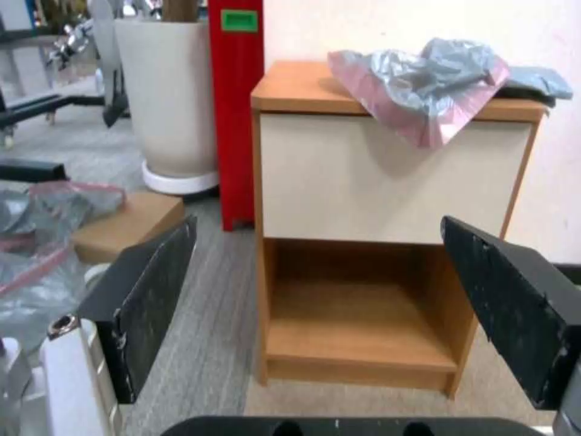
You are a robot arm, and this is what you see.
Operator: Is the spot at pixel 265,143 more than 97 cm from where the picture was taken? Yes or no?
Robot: No
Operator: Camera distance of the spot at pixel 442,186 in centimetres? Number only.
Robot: 42.0
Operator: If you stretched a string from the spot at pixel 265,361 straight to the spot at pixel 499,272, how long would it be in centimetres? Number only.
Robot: 54.6
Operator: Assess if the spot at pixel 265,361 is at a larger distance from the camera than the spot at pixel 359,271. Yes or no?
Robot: No
